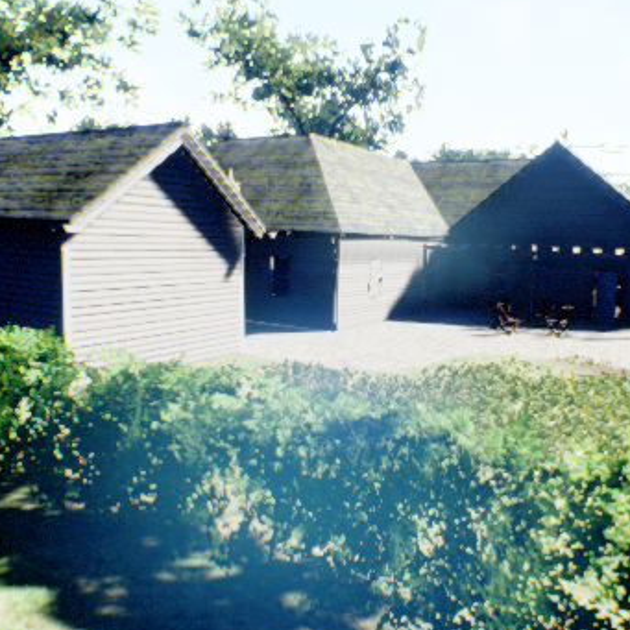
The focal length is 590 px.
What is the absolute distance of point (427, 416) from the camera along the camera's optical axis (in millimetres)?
5300

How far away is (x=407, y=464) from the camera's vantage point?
454cm

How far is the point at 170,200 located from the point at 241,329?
416cm

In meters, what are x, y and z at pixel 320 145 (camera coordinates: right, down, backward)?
(0.33, -7.69, -26.63)

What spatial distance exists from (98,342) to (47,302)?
1299mm

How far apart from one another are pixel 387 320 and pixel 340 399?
18.2m

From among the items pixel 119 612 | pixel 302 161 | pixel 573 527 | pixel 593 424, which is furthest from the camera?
pixel 302 161

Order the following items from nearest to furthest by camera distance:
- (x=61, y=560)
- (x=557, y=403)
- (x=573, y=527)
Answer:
(x=573, y=527), (x=61, y=560), (x=557, y=403)

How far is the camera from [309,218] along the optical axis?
21467 millimetres

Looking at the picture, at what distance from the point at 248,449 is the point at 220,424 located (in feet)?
1.82

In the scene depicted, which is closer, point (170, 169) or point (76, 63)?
point (170, 169)

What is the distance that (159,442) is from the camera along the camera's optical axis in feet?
20.3

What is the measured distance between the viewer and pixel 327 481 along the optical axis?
5.01 meters

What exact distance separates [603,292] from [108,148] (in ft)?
66.2

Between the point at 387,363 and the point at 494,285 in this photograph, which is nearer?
the point at 387,363

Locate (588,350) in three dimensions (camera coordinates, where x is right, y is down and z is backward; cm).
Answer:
(879, 112, -1813)

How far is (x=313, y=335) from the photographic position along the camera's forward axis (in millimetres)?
19998

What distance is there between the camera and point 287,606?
545 centimetres

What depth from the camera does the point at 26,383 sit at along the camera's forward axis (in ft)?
24.7

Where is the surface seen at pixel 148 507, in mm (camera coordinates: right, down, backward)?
(-1773, 2081, -6732)

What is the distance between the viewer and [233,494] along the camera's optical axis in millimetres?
7831

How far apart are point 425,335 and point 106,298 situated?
36.2 ft

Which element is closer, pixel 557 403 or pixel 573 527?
pixel 573 527
